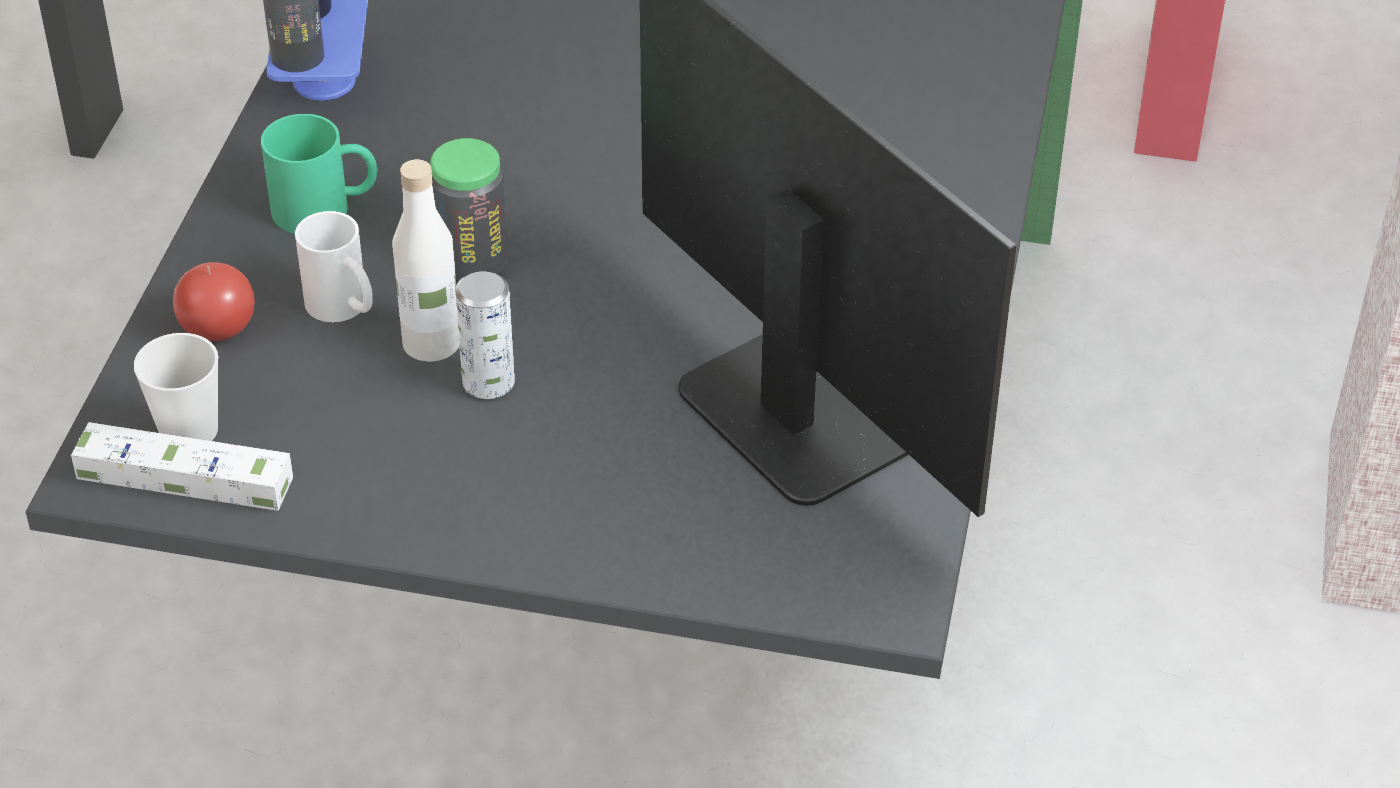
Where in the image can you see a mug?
(308, 169)

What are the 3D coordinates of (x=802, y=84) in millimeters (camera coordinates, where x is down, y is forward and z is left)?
(-280, 2352, -93)

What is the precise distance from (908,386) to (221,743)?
1.27 m

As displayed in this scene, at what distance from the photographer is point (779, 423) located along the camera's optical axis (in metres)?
2.61

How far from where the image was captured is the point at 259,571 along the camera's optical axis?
350.7cm

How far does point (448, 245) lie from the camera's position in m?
2.60

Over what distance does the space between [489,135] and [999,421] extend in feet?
3.51

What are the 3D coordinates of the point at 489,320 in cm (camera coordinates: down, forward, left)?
(-7.2, 256.6, 20.7)

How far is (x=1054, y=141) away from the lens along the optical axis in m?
3.85

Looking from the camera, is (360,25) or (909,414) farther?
(360,25)

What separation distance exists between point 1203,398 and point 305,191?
1.52 metres

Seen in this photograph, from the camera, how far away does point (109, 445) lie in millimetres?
2547

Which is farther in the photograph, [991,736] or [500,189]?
[991,736]

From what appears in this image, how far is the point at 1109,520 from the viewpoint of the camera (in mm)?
3582

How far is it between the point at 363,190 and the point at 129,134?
1.46 meters

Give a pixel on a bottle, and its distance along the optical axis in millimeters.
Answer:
[424, 270], 2598 millimeters

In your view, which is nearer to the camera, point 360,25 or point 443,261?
point 443,261

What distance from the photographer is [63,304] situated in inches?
152.93

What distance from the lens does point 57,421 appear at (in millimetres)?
3708
